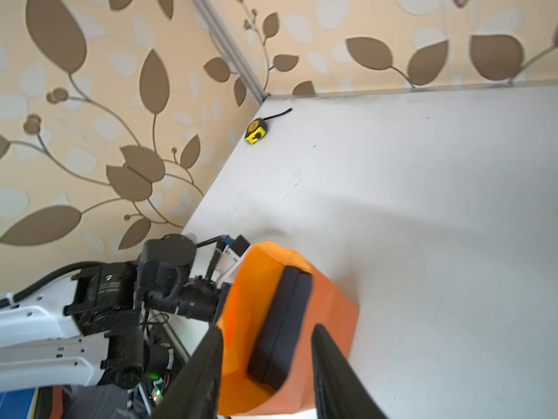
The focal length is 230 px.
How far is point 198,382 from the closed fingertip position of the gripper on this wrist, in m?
0.035

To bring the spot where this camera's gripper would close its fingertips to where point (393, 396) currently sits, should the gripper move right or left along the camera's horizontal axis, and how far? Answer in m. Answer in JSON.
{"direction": "right", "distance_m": 0.154}

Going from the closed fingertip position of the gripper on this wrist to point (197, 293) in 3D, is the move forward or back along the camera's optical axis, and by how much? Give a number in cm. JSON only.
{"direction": "forward", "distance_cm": 27.1}

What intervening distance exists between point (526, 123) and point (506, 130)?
2.5cm

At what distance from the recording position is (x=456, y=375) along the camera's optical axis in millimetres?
305

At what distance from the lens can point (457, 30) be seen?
43.7cm

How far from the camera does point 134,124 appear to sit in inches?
24.48

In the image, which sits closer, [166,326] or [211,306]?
[211,306]

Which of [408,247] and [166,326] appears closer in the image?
[408,247]

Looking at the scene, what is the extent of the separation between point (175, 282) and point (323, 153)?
42.2cm

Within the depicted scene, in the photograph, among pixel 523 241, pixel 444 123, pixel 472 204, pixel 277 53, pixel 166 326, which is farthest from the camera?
pixel 277 53

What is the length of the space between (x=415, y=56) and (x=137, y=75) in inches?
26.48

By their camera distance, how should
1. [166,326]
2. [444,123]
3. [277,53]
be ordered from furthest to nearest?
[277,53]
[166,326]
[444,123]

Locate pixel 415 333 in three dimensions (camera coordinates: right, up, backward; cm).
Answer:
(18.7, -15.9, -34.1)

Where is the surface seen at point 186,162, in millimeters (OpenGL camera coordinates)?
(-311, 148, -762)

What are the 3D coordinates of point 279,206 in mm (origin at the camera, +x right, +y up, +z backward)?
(0, 7, -569)

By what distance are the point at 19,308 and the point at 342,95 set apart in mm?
740

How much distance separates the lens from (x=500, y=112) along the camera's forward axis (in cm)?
42.2

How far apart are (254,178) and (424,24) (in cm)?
47.0

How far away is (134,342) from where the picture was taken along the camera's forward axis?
0.425m

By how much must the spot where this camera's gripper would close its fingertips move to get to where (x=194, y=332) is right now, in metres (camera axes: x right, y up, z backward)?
(-0.190, -0.214, -0.436)

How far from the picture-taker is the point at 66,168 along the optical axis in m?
0.542

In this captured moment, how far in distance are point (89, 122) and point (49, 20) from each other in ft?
0.638

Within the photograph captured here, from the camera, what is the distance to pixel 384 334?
0.357m

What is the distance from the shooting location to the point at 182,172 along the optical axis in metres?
0.761

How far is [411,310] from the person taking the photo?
0.355m

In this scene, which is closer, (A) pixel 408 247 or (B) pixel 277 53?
(A) pixel 408 247
